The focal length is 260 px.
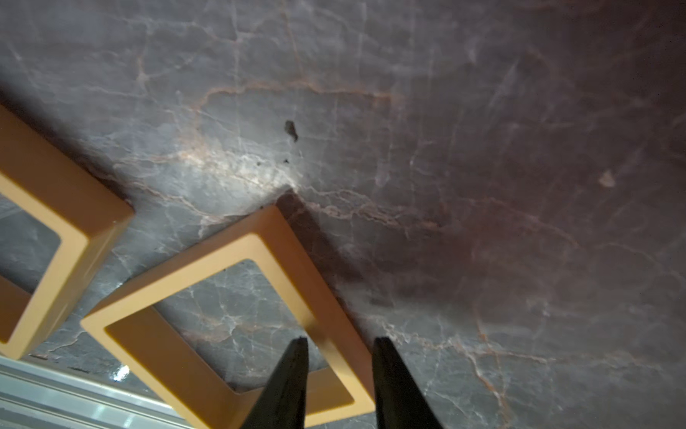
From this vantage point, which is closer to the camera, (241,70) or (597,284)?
(241,70)

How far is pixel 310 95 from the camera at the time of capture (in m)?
0.079

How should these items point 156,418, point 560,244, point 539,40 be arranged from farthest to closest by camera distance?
point 156,418 → point 560,244 → point 539,40

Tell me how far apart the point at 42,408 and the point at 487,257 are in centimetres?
28.0

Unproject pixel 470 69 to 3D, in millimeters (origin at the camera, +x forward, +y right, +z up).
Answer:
(75, 37, 39)

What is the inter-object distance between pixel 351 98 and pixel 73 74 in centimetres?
9.1

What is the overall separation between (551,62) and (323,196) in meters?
0.077

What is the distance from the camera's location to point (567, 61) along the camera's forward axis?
2.86 inches

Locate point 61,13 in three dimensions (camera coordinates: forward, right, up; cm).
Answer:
(7.3, -8.4, 5.6)

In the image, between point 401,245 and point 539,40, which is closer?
point 539,40

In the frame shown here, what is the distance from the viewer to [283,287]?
0.086m

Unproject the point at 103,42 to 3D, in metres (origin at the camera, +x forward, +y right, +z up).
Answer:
(0.076, -0.074, 0.049)

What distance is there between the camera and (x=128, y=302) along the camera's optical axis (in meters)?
0.095

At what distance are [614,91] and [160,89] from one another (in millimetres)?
137

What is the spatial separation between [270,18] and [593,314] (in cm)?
15.6

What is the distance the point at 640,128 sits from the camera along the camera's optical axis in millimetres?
79

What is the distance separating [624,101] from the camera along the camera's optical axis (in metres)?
0.076

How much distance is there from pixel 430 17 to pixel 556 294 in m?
0.106

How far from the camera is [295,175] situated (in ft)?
0.297

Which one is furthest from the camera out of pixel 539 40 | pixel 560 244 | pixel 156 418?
pixel 156 418

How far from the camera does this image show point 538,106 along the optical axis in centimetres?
7.8

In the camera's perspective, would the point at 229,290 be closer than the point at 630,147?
No

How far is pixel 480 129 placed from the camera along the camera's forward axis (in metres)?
0.081
